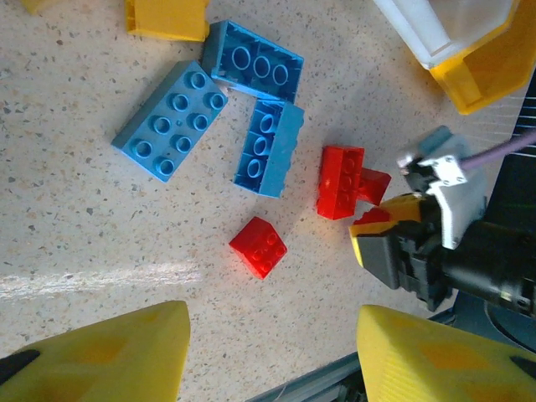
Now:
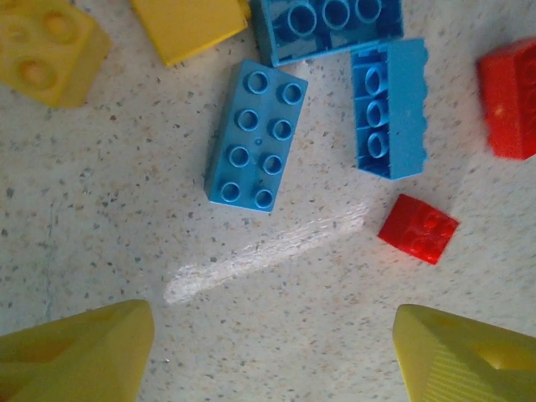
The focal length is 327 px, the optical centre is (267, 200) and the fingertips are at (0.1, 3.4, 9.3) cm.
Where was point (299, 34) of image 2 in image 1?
[236, 66]
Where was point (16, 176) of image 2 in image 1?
out of view
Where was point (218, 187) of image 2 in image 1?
[133, 141]
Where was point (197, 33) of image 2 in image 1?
[166, 23]
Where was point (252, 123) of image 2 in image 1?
[182, 106]
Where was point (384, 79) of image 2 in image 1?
[275, 124]
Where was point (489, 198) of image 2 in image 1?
[307, 244]
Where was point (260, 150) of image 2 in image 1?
[177, 130]
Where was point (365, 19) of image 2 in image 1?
[276, 81]
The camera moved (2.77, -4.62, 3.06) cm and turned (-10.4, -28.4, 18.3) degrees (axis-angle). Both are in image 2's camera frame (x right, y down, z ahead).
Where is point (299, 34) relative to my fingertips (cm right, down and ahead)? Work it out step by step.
Same point in image 1: (236, 66)
Lens distortion: small
With the camera's turn undone = (236, 66) rotated by (10.4, 28.4, -18.3) degrees = (348, -27)
Shift in y = -27 − 34 = -61 px
Pixels from centre = -27 − 200 = -227 px
Depth = (focal length × move down − pixels from centre × move ahead) ÷ shift = (327 × (-4.62) − (-227) × 3.06) ÷ (-61) = (-1510.74 − (-694.62)) ÷ (-61) = -816.12 ÷ (-61) = 13.4 cm
Right of the camera = (x − centre x) × depth ÷ focal length = (299 − 267) × 13.4 ÷ 327 = 1.3 cm
Down from the camera = (y − centre y) × depth ÷ focal length = (34 − 200) × 13.4 ÷ 327 = -6.8 cm
From the fingertips = (right, down, depth) − fingertips = (1.3, -6.8, 13.4) − (0.1, 3.4, 9.3) = (1.2, -10.2, 4.1) cm
Would closing now pinch that exact spot? no
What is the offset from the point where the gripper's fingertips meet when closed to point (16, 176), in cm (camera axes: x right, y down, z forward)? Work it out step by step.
Same point in image 1: out of view, so can't triangulate
Estimated depth ≈ 13.9 cm
Right of the camera = (x − centre x) × depth ÷ focal length = (16 − 267) × 13.9 ÷ 327 = -10.7 cm
Down from the camera = (y − centre y) × depth ÷ focal length = (176 − 200) × 13.9 ÷ 327 = -1.0 cm
From the fingertips = (right, down, depth) − fingertips = (-10.7, -1.0, 13.9) − (0.1, 3.4, 9.3) = (-10.8, -4.4, 4.6) cm
Would closing now pinch that exact spot? no
